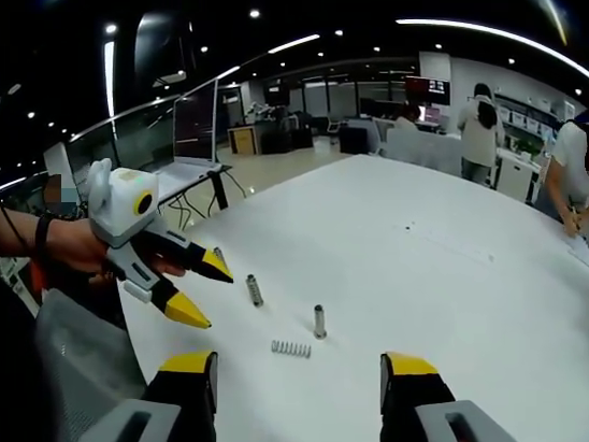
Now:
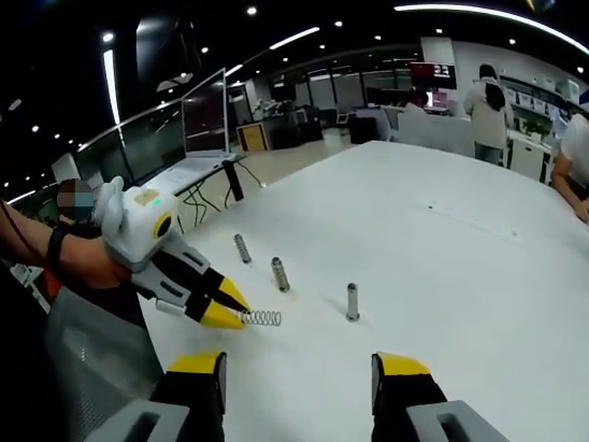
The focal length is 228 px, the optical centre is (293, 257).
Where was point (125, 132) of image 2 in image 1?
[118, 125]
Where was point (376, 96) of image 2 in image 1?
[369, 107]
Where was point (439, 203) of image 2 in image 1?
[418, 224]
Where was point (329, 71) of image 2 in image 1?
[325, 79]
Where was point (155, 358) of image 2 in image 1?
[135, 360]
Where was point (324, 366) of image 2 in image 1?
[291, 379]
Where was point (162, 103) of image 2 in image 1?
[157, 99]
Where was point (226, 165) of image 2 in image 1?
[211, 175]
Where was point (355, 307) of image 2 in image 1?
[322, 326]
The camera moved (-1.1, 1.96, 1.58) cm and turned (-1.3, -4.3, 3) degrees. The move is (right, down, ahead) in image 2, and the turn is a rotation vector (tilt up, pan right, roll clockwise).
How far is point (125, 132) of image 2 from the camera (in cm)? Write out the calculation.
Same point in image 1: (118, 125)
Lens distortion: too large to triangulate
Estimated depth ≈ 389.4 cm
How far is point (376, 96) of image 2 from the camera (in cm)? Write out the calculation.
Same point in image 1: (369, 107)
Lens distortion: too large to triangulate
Estimated depth ≈ 388.2 cm
